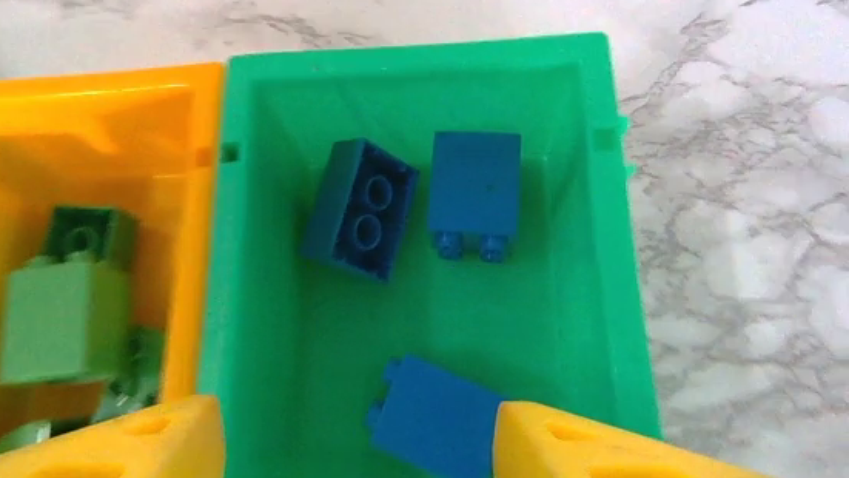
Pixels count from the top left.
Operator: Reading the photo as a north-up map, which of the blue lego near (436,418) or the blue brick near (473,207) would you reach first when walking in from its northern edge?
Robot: the blue brick
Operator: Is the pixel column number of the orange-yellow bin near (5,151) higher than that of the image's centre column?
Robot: no
